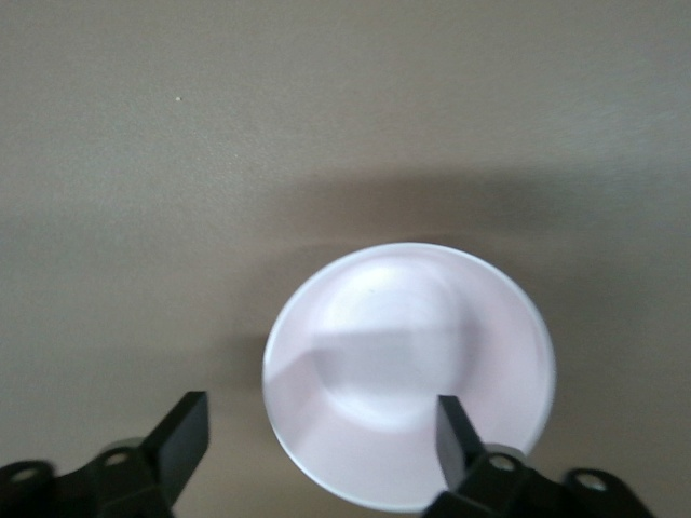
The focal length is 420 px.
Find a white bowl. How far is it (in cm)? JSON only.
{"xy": [402, 324], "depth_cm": 20.6}
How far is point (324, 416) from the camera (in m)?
0.20
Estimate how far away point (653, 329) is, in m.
0.21
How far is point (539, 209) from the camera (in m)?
0.20
